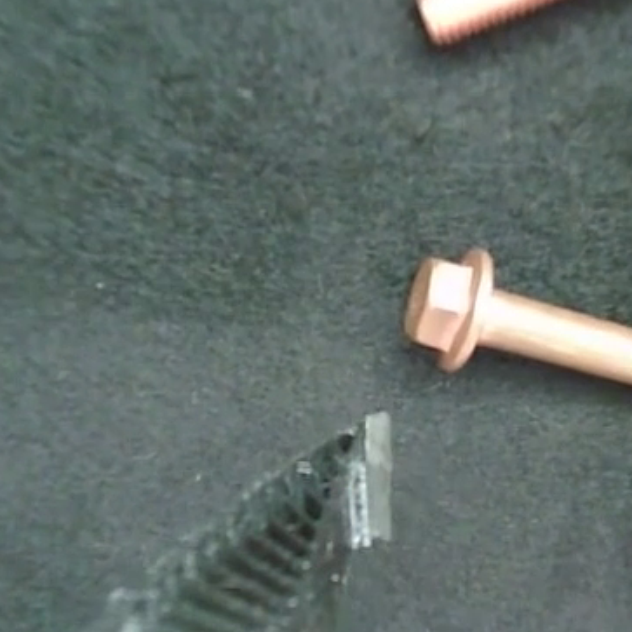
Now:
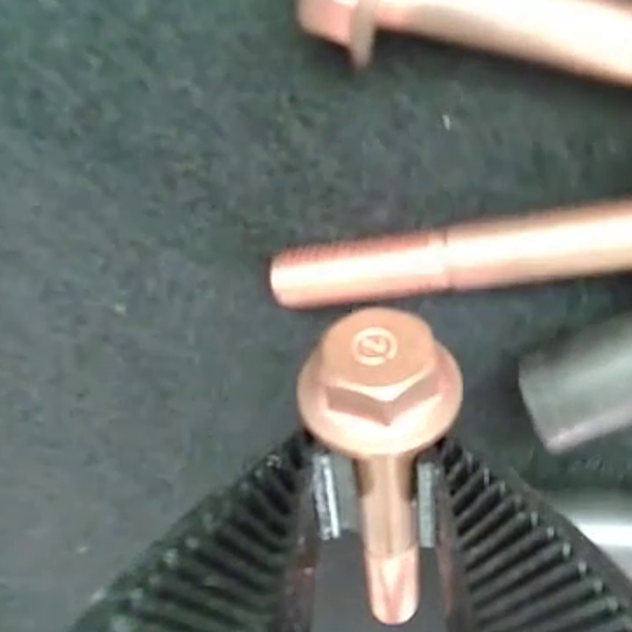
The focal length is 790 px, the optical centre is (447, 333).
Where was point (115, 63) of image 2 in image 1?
out of view
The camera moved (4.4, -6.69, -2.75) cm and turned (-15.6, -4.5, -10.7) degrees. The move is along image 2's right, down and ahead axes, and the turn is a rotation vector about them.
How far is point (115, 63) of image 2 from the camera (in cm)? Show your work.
In image 1: out of view, so can't triangulate
Estimated depth ≈ 11.5 cm
